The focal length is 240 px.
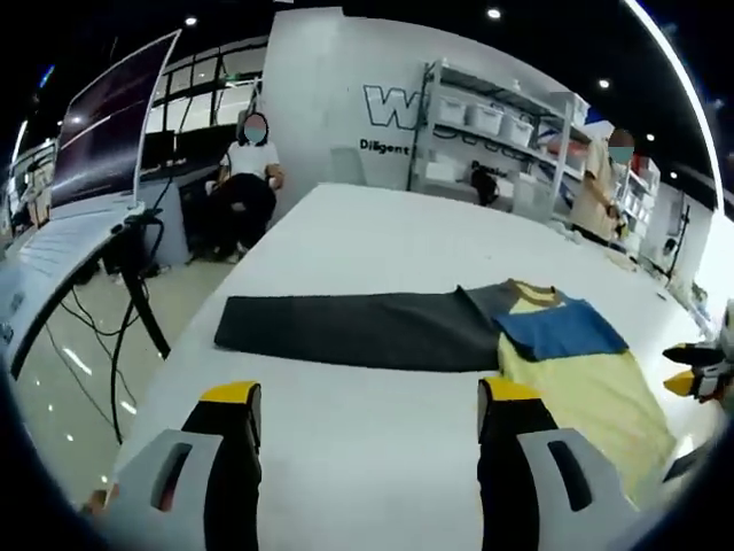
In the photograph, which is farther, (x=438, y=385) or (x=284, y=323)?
(x=284, y=323)

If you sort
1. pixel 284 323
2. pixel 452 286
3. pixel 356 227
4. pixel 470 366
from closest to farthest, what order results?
1. pixel 470 366
2. pixel 284 323
3. pixel 452 286
4. pixel 356 227

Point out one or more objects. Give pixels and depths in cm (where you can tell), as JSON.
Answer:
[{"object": "white table", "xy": [380, 247], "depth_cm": 45.2}, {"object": "standing person", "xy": [602, 184]}, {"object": "seated person", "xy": [247, 172], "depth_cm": 157.3}, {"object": "dark grey sleeve", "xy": [356, 332], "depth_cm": 25.3}]

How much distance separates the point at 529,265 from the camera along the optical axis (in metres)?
0.493

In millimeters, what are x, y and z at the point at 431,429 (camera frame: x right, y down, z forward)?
(48, 125, 165)

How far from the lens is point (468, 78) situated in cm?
157.3

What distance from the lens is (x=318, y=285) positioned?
0.323 metres

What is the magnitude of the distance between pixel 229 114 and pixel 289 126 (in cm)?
125.6

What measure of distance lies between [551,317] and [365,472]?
0.347 m

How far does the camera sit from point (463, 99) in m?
2.025

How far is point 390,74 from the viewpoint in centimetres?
189.8

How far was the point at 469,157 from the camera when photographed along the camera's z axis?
2379 mm

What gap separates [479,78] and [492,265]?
2.135 meters

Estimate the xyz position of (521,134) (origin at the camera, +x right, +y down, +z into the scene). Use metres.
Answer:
(1.400, -1.324, 1.702)

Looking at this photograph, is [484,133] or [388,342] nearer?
[388,342]

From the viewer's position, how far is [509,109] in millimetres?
2048

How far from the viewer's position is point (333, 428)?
0.158 metres

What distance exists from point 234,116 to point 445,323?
11.475ft
